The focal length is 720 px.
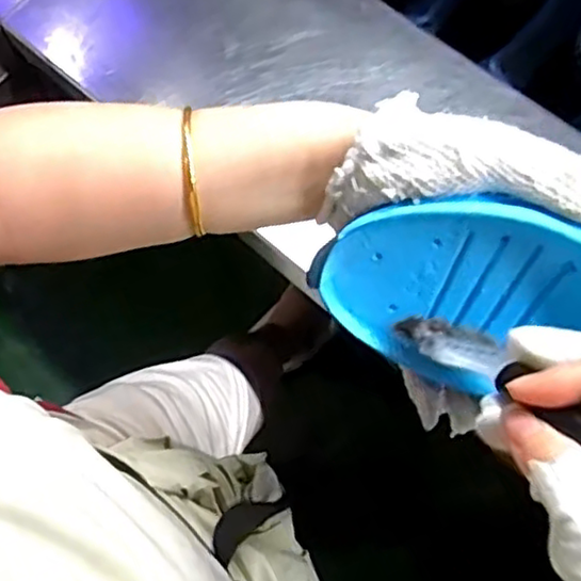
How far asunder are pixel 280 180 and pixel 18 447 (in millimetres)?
167

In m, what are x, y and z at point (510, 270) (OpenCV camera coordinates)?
(0.092, -0.008, 0.326)

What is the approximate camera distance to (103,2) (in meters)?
0.692

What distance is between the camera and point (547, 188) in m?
0.302

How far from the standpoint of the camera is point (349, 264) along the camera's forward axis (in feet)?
1.109

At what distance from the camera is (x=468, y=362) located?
313mm

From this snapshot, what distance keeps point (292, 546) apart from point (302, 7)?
464 millimetres

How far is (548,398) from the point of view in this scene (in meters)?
0.270

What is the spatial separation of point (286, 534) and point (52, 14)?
0.529 metres

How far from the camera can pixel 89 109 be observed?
0.343 m

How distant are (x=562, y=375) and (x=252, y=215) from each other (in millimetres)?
156

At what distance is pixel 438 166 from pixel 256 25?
0.420 meters

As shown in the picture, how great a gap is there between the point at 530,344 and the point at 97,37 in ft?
1.775

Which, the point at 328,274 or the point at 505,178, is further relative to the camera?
the point at 328,274

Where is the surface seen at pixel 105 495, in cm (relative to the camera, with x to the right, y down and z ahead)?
(-7.7, 8.5, 28.4)

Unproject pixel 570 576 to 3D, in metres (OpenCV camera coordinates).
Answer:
(0.085, 0.089, 0.230)

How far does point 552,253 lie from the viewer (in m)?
0.316

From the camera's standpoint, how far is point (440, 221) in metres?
0.320

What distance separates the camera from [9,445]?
0.856ft
